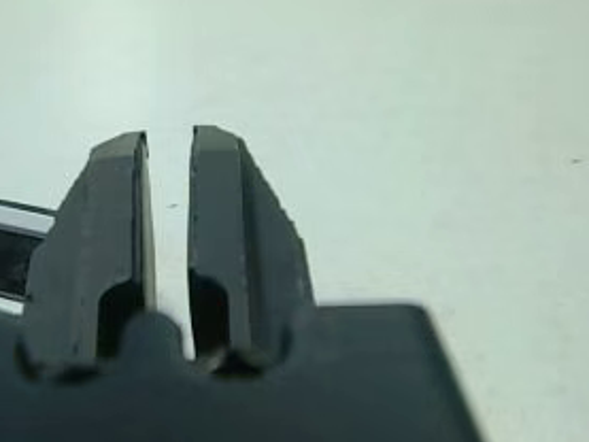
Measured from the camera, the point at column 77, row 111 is 0.298 metres away.
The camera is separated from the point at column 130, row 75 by 0.336 metres.
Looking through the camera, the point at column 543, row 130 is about 0.287 metres away.
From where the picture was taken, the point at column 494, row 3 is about 0.427 metres away.
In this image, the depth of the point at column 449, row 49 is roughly 0.363 metres.
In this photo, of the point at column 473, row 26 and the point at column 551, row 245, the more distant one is the point at column 473, row 26.
